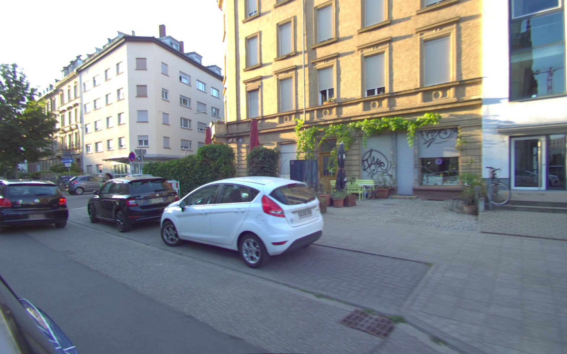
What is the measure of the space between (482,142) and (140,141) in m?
32.5

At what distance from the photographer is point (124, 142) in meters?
33.9

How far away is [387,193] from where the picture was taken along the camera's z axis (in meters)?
14.2

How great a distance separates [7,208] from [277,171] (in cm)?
757

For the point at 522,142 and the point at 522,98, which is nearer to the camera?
the point at 522,98

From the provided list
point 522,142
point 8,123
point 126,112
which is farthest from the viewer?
point 126,112

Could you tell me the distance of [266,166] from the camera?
10621 millimetres

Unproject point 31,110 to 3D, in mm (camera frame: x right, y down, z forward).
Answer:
(-21231, -5463, 25272)

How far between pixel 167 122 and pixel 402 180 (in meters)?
29.4

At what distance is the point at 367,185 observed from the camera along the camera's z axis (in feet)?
45.5

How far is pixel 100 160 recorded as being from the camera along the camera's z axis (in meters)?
38.5

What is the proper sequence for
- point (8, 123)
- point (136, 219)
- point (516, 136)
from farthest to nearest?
point (8, 123) → point (516, 136) → point (136, 219)

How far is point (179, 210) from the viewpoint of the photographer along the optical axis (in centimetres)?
616

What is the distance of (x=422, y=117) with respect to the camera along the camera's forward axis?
13455mm

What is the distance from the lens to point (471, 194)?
10749 millimetres

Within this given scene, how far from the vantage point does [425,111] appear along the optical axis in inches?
535

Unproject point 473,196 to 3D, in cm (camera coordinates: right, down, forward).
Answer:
(707, 71, 1069)

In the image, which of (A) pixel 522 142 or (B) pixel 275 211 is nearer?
(B) pixel 275 211

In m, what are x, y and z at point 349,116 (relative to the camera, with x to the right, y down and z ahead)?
(3.81, -3.17, 16.02)

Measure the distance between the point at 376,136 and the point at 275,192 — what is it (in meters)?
11.9

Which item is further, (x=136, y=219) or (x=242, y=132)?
(x=242, y=132)

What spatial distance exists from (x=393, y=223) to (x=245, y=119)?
15129mm

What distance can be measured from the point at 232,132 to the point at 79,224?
13.6 m
